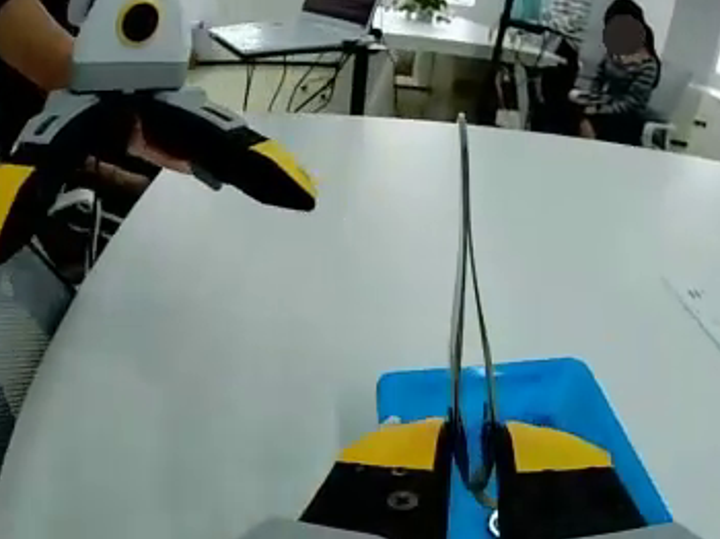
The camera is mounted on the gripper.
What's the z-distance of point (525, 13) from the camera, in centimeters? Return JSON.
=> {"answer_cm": 151.9}
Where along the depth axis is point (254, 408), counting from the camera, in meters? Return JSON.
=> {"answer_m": 0.260}
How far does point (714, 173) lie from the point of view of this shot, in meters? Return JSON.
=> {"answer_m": 0.685}
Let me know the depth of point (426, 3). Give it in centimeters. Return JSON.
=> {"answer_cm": 264.8}
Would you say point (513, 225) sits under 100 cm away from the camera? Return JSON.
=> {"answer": true}
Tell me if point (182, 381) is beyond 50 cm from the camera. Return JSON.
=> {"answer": false}
